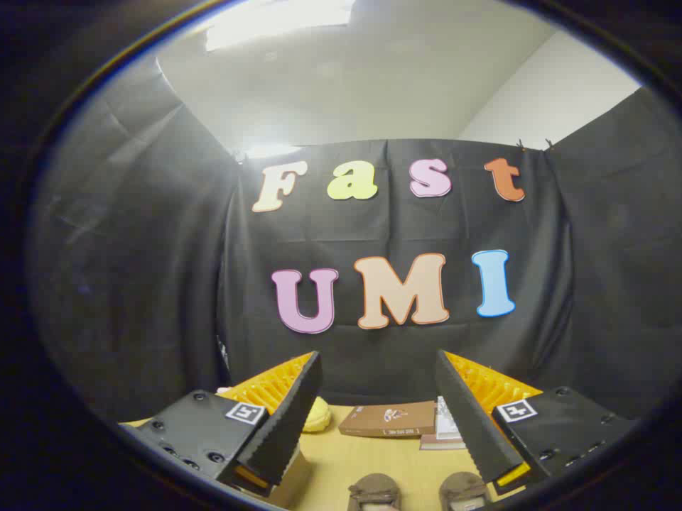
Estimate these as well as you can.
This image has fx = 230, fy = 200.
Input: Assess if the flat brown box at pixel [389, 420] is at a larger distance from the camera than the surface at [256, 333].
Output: no
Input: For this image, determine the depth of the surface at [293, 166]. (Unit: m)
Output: approximately 1.236 m
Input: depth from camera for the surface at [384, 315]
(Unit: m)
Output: approximately 0.874 m
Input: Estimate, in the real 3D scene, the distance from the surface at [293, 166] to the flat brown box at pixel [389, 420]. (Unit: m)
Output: approximately 1.399 m
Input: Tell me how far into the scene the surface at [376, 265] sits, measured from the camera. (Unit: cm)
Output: approximately 93.9 cm
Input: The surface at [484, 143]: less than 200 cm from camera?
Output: yes
